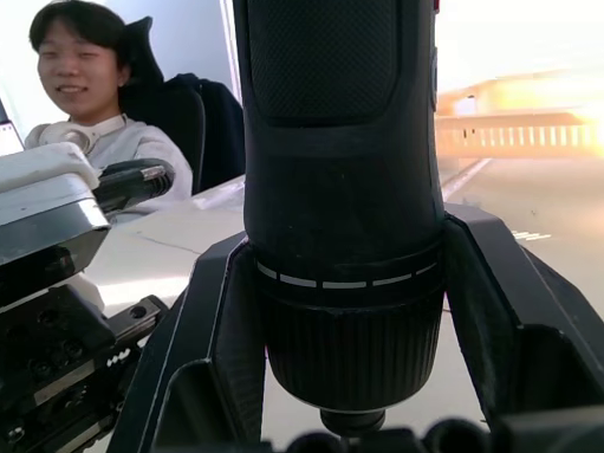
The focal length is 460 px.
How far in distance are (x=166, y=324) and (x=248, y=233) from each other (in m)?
0.025

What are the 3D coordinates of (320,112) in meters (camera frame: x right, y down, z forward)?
(0.003, -0.017, 0.070)

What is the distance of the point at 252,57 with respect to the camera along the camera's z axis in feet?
0.235

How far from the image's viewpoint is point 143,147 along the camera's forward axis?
861mm

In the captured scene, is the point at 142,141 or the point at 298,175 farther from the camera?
the point at 142,141

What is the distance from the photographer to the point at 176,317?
68 millimetres

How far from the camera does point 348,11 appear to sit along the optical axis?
0.211 feet

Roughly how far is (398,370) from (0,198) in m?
0.098

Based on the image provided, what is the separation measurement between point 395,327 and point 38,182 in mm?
93

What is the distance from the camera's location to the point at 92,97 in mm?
924

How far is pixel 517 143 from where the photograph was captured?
18.46 inches

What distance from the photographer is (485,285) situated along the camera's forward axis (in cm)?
6.7

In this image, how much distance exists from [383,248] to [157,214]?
614 millimetres

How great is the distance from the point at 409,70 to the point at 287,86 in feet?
0.061

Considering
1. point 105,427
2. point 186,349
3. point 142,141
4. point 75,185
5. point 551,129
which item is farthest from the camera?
point 142,141

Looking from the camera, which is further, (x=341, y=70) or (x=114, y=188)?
(x=114, y=188)

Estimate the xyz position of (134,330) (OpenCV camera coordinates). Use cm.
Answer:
(-5.9, 3.6, 16.3)

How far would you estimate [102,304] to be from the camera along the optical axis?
177 mm

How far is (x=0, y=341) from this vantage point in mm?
130

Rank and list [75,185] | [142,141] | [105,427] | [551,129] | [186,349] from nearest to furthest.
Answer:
[186,349] < [75,185] < [105,427] < [551,129] < [142,141]

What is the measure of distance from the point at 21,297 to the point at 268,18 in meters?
0.117

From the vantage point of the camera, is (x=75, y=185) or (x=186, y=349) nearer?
(x=186, y=349)

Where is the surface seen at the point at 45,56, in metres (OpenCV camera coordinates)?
(-0.515, -0.341, 0.908)
